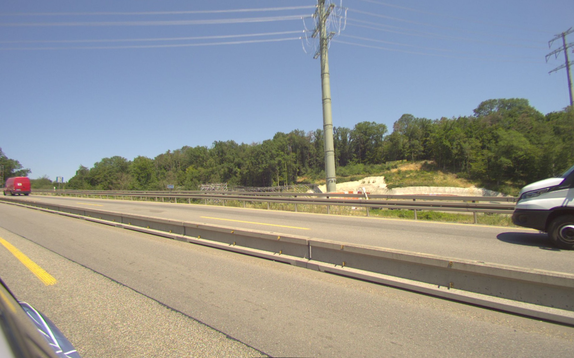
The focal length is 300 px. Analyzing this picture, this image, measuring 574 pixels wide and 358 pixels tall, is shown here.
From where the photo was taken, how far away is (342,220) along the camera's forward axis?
1173 centimetres

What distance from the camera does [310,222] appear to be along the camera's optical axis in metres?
11.0

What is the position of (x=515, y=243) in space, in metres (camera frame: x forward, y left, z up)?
(6.79, -5.31, -1.45)

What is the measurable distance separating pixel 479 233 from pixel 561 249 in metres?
1.98

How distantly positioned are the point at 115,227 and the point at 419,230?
32.8ft

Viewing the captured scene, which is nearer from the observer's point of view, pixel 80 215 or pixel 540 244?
pixel 540 244

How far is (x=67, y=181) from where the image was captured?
44.2m

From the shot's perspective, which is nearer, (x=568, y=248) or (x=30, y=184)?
(x=568, y=248)

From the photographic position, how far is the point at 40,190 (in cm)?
4774

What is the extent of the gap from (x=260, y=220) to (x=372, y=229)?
445 cm

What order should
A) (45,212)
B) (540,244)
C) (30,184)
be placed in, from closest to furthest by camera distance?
1. (540,244)
2. (45,212)
3. (30,184)

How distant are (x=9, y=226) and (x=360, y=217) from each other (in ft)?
45.3

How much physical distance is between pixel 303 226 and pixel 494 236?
5.34 meters

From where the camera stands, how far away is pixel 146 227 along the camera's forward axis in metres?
9.10

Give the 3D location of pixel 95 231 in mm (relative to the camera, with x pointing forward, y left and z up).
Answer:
(9593, 6027, -1686)

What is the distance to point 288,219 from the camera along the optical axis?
12.1m

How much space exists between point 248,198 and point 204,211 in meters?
2.72

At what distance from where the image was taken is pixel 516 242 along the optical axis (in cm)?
690

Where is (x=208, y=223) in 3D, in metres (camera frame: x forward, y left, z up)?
(11.24, 2.79, -1.66)

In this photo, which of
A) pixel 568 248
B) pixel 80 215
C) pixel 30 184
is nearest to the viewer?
pixel 568 248

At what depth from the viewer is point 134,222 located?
31.9ft

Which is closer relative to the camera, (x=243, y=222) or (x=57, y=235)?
(x=57, y=235)

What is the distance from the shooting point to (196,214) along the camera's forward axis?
14.4 meters
